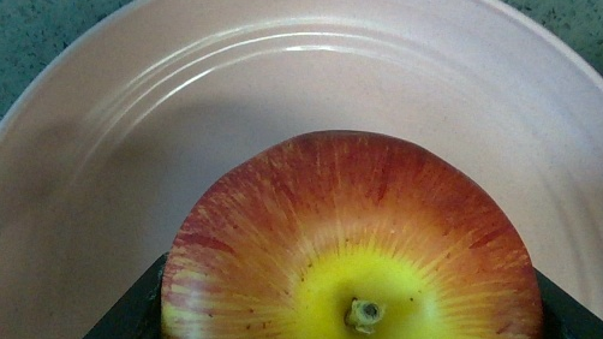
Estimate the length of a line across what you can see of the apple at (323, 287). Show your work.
True span ≈ 6.0 cm
Opposite edges: (161, 287), (537, 287)
Apparent span = 537 - 161 = 376 px
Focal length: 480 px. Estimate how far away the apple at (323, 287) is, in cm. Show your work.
Depth = focal length * true span / apparent span = 480 * 6.0 / 376 = 7.7 cm
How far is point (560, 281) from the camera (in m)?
0.145
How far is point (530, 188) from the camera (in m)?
0.152
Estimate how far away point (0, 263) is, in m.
0.124
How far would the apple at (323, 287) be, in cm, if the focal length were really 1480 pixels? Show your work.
Depth = focal length * true span / apparent span = 1480 * 6.0 / 376 = 23.6 cm
